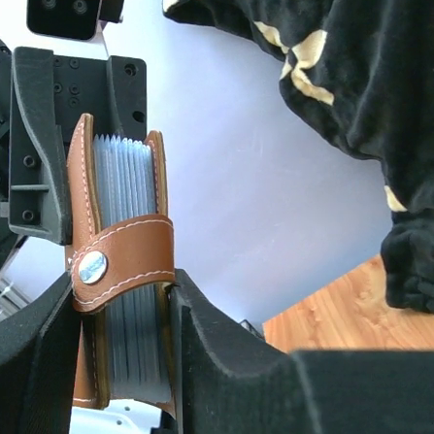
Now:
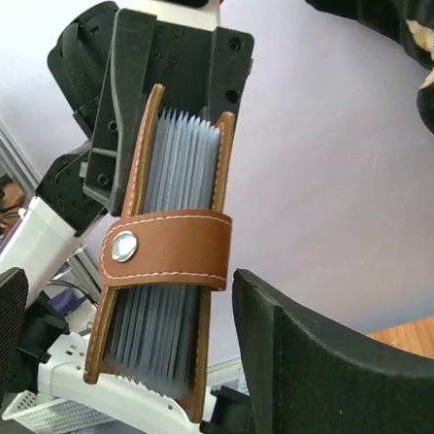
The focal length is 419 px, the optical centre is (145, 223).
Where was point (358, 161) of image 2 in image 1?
[247, 151]
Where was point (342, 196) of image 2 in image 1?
[241, 186]
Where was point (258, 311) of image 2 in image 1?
on the gripper
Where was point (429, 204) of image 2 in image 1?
[315, 178]
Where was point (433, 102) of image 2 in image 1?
[292, 90]
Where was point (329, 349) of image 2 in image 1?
on the gripper
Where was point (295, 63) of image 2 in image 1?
[171, 72]
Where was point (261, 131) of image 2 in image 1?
hidden
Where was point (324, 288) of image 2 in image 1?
[246, 273]
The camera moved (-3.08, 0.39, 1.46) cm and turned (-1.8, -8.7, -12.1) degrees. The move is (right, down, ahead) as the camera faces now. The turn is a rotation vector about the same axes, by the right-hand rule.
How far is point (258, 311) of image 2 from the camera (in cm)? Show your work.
Match in image 1: it moves with the camera, so can't triangulate
Depth by eye ≈ 11.4 cm
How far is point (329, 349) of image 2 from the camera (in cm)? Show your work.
Match in image 1: it moves with the camera, so can't triangulate
Depth by eye ≈ 7.8 cm
